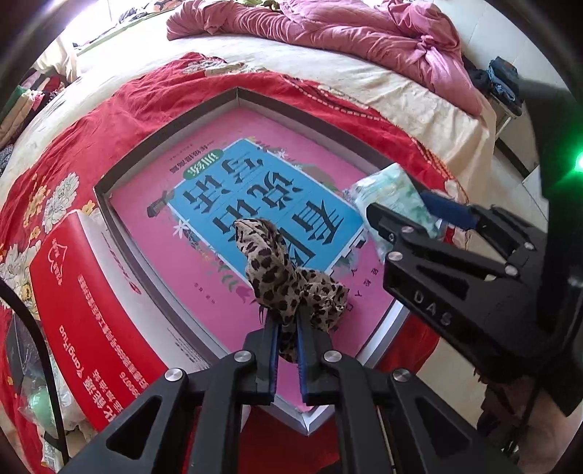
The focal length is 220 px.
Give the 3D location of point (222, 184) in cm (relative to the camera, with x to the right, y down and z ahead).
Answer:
(-6.5, -6.9, 20.3)

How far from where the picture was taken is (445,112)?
0.316 meters

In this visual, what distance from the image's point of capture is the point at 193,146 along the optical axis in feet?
0.726

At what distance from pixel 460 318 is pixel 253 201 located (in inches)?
7.04

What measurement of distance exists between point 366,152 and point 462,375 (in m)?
0.909

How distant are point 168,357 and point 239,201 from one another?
0.483ft

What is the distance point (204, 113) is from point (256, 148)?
9.8cm

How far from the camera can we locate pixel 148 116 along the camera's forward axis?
25.8 cm

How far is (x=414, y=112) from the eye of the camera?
293 mm

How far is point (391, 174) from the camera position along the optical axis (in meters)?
0.177

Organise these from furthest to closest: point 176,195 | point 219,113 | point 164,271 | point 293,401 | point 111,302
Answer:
point 219,113 > point 176,195 > point 164,271 > point 293,401 > point 111,302

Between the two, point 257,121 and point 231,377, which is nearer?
point 231,377

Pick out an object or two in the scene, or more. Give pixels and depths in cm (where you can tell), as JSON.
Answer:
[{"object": "pack", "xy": [386, 190], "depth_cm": 17.2}, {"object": "shallow grey-rimmed box", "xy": [164, 131], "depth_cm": 20.6}, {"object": "red flowered blanket", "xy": [120, 109]}, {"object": "leopard-print cloth", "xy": [277, 270], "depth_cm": 10.5}]

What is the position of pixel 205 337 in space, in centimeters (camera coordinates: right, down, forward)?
(-6.1, 6.0, 14.7)

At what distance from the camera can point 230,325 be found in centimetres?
15.7

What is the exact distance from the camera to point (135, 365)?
74 mm

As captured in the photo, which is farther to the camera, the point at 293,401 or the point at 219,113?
the point at 219,113

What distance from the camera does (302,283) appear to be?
124 millimetres
